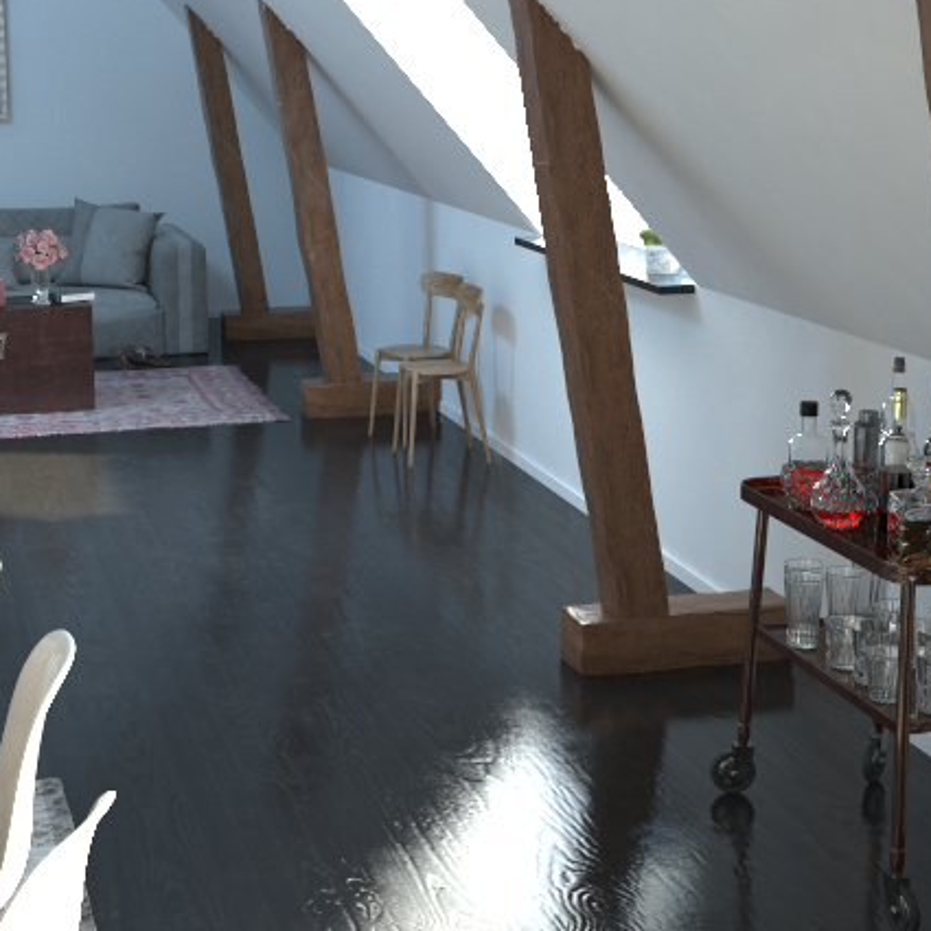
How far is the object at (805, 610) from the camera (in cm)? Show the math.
Opposite edges: (805, 560), (805, 650)
Actual span ≈ 19.7 cm
Apparent span = 650 - 560 = 90 px
Focal length ≈ 1940 px
Depth = focal length · actual span / apparent span = 1940 · 19.7 / 90 = 424.6 cm
